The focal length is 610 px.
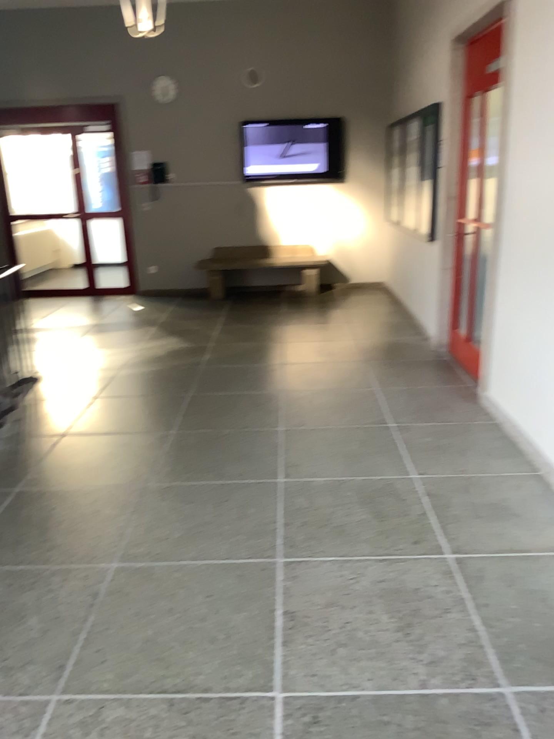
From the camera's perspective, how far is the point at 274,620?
2.16m

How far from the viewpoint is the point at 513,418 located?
3537 mm

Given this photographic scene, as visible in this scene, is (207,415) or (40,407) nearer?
(207,415)

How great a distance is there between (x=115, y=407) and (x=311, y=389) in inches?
54.3

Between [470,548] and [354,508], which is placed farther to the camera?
[354,508]

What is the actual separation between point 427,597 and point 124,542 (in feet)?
4.22

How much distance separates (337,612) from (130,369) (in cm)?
323

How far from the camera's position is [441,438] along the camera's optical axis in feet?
11.7

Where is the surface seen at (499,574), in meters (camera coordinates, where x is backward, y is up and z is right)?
(-2.35, -0.80, 0.85)

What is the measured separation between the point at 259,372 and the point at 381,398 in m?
1.05

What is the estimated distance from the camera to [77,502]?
9.86 feet

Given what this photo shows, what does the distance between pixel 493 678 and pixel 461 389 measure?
8.78ft

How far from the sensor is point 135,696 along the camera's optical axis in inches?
73.9

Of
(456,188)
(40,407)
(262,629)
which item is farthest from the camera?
(456,188)

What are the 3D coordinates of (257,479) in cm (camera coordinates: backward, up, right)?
(-317, -58, -11)

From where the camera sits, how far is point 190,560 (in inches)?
99.3

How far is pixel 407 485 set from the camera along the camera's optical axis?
3.05 meters

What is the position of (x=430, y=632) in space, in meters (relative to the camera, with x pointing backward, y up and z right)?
(-2.08, -0.90, 0.52)

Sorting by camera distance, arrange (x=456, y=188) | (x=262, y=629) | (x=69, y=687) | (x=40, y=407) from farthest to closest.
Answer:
(x=456, y=188) → (x=40, y=407) → (x=262, y=629) → (x=69, y=687)

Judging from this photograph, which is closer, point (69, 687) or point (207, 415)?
point (69, 687)

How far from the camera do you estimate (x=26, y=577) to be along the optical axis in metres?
2.46

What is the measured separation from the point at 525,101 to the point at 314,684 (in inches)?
119

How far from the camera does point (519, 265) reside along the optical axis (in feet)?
11.2
